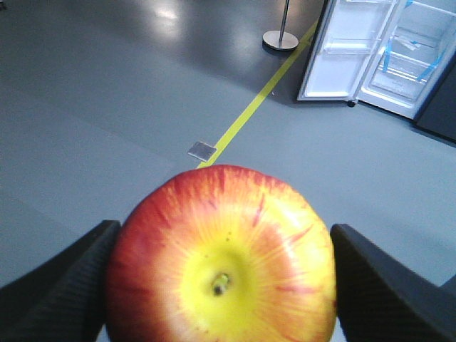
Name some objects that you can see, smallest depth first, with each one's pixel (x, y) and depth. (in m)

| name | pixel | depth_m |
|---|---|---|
| open white refrigerator | [390, 55] | 2.022 |
| round metal stand | [281, 40] | 2.635 |

